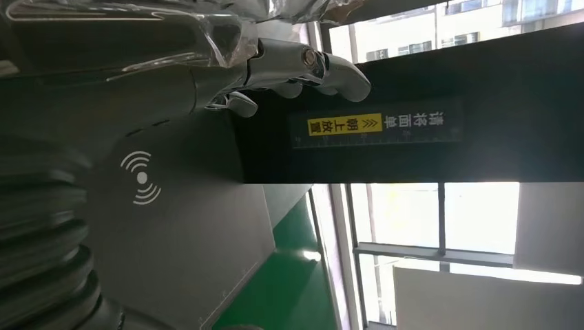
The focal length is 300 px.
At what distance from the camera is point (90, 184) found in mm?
244

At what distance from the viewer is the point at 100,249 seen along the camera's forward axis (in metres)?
0.248
